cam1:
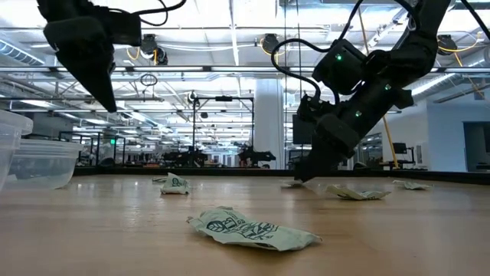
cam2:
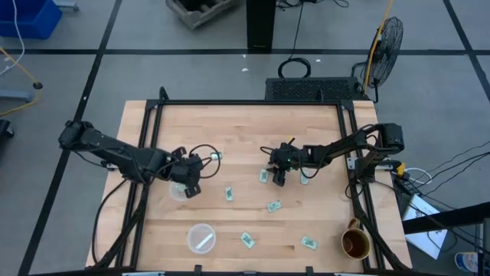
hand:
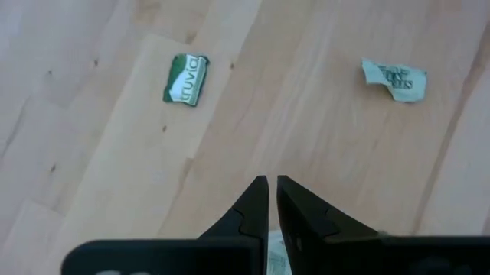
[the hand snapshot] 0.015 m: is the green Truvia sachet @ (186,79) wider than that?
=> Yes
